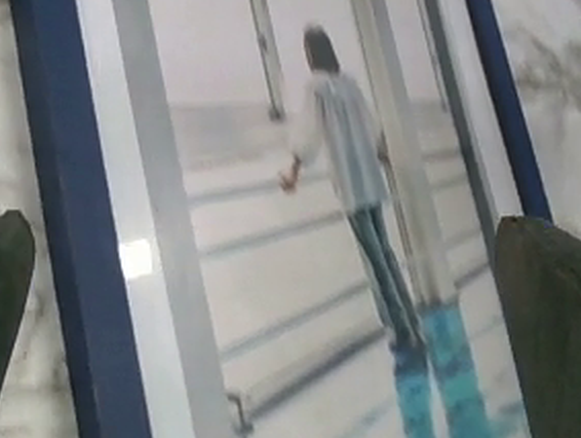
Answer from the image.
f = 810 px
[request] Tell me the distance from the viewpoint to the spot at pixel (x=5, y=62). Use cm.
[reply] Roughly 32.8cm from the viewpoint.
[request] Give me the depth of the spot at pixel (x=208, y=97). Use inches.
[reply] Estimated at 15.3in.
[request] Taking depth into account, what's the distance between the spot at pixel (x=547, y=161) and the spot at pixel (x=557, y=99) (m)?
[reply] It comes to 0.060m.
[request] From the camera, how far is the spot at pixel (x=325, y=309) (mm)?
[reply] The depth is 409mm.
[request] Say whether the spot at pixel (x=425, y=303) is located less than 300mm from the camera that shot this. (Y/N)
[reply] N.
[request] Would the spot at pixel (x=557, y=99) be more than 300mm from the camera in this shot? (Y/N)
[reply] Y.
